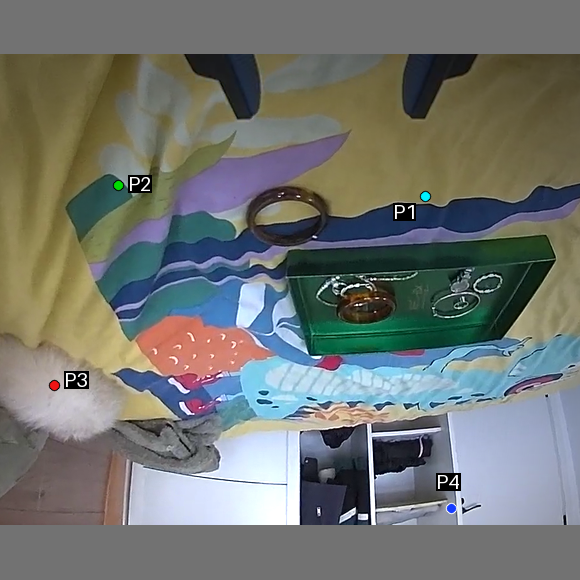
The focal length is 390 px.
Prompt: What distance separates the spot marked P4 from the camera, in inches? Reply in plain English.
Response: Measured from the camera, the spot marked P4 is 58.1 inches away.

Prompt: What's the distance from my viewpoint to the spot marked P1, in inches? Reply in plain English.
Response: The spot marked P1 has a depth from the camera of 12.9 inches.

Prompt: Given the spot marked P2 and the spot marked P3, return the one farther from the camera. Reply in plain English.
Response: Of the two, the spot marked P2 and the spot marked P3, the farther is the spot marked P3.

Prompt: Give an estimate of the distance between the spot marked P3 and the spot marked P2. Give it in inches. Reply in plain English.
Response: The spot marked P2 lies at a distance from the spot marked P3 of about 12.1 inches.

